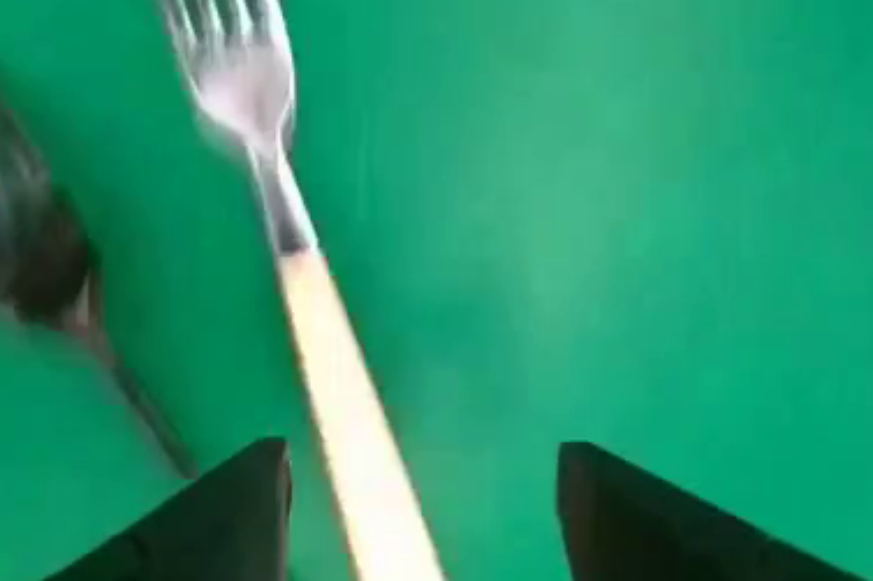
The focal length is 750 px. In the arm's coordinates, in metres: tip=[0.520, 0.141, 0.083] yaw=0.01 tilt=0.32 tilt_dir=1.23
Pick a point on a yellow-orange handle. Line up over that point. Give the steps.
Yellow-orange handle: pixel (360, 491)
Where the gripper would land: (367, 406)
Error right in the image ≈ -0.001 m
Error up in the image ≈ -0.020 m
Image right, in the arm's axes = (cos(yaw), sin(yaw)) = (cos(0.01), sin(0.01)) = (1.000, 0.010)
Image up, in the arm's axes = (-sin(yaw), cos(yaw)) = (-0.010, 1.000)
Move = error right · image right + error up · image up = -0.001 · (1.000, 0.010) + (-0.020) · (-0.010, 1.000) = (-0.001, -0.020) m
New position = tip + move = (0.520, 0.141) + (-0.001, -0.020) = (0.519, 0.121) m
Length of the move = √((-0.001)² + (-0.020)²) = 0.02002 m
Lined up before the move (within 0.02 m)? 0.02002 ≥ 0.02, so no
